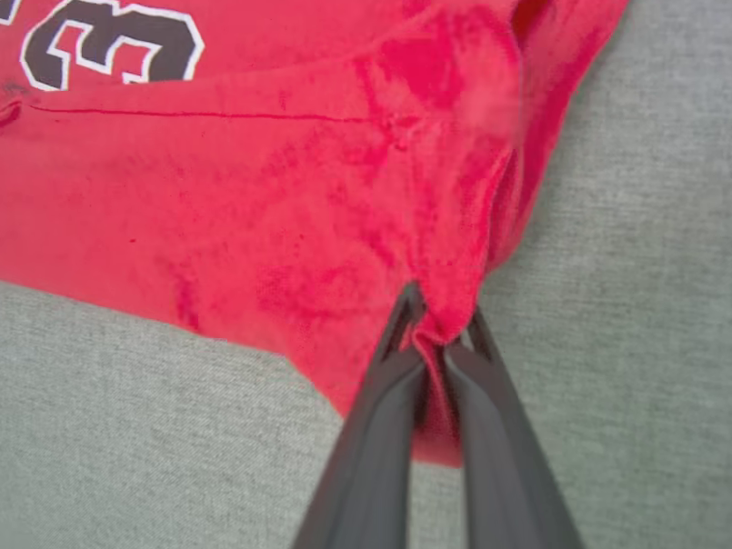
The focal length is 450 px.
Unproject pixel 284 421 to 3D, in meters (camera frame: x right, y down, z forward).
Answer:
(-0.026, 0.046, 0.146)

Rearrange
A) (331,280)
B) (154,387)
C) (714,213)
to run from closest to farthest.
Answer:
(714,213)
(331,280)
(154,387)

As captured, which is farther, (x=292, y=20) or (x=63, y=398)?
(x=63, y=398)

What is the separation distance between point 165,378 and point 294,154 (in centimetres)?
9.0

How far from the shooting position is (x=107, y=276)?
17.2cm

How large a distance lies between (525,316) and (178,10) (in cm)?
15.9

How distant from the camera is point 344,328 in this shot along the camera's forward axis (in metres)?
0.136

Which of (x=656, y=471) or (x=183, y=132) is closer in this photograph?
(x=656, y=471)

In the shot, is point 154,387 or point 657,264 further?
point 154,387

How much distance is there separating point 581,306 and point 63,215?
0.609 ft

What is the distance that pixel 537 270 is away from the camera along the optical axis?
11.7cm

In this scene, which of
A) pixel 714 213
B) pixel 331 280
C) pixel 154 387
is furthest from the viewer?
pixel 154 387

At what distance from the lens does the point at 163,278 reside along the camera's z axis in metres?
0.163

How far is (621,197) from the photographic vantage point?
0.359ft

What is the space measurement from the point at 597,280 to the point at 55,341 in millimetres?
196

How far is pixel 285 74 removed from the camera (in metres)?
0.144

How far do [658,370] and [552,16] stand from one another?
0.098 m

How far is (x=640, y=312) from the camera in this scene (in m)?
0.107

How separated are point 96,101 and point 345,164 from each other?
0.104 meters

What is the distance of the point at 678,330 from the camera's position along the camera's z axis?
0.104 m

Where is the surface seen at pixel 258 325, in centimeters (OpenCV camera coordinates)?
(-3.4, 1.6, 14.9)

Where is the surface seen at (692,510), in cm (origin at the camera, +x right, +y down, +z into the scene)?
(8.4, 6.1, 10.3)

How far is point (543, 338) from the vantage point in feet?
0.381
